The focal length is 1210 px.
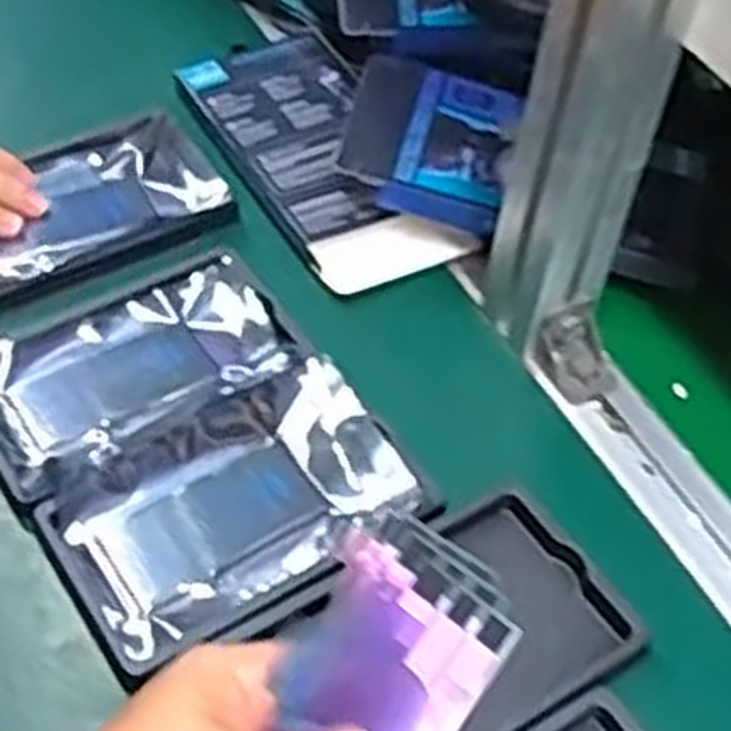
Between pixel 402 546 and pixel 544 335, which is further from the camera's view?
pixel 544 335

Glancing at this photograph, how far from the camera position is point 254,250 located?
2.036ft

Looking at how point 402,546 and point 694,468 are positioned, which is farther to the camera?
point 694,468

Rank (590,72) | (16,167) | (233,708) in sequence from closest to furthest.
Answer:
(233,708)
(590,72)
(16,167)

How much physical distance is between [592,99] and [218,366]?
21.3 cm

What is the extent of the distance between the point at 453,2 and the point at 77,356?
288 mm

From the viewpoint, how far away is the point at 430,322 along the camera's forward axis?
0.616 m

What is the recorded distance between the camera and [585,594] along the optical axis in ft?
1.685

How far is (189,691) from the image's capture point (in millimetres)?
380

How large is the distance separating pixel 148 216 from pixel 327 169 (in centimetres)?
10.1

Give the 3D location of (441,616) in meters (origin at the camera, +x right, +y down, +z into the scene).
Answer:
(0.025, 0.085, 0.413)

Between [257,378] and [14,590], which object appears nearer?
[14,590]

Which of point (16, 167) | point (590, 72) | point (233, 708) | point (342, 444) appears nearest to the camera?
point (233, 708)

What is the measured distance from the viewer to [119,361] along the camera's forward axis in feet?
1.877

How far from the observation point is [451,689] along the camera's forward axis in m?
0.413

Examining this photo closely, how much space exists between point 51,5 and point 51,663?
0.511m

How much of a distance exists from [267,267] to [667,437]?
0.212 meters

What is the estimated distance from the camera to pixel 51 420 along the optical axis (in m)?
0.544

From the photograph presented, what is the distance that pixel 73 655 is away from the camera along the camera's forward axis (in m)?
0.482

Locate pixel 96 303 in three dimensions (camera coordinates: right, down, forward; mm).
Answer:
(-134, -31, 590)

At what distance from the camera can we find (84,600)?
1.623ft

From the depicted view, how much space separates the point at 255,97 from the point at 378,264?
0.133 m

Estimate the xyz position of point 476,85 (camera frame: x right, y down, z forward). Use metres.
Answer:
(0.061, -0.153, 0.661)
